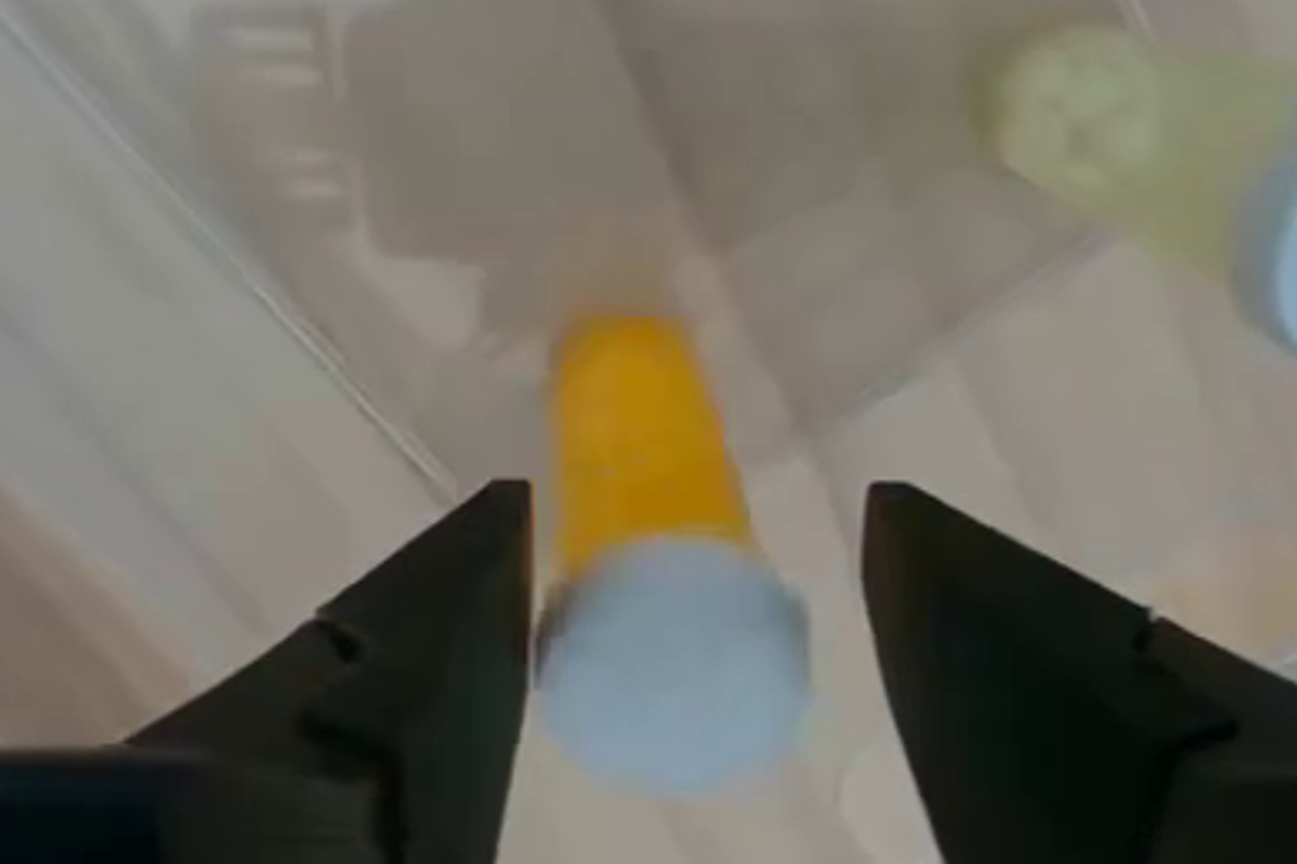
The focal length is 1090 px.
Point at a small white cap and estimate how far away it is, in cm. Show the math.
Position in the image: (671, 678)
Endpoints: (673, 535), (673, 792)
Size in pixels = 792 - 535 = 257 px
True size: about 2.5 cm
Distance = focal length * true size / size in pixels = 1090 * 2.5 / 257 = 10.6 cm
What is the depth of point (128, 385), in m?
0.159
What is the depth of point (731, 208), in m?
0.156
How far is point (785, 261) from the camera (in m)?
0.160
